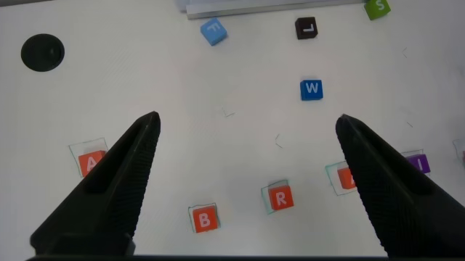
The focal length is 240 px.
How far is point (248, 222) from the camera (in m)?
0.338
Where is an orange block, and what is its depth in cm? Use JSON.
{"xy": [205, 220], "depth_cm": 31.8}
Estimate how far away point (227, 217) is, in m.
0.336
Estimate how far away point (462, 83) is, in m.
0.410
